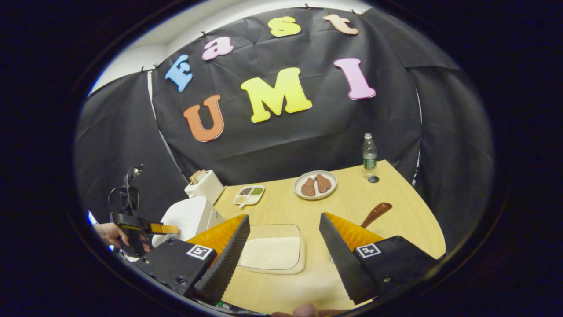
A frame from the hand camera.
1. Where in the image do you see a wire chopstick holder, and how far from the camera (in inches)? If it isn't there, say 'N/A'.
N/A
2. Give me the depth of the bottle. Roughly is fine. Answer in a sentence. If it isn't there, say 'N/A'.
The depth is 20 inches.
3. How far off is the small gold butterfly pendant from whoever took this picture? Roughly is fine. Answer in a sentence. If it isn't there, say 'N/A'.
N/A
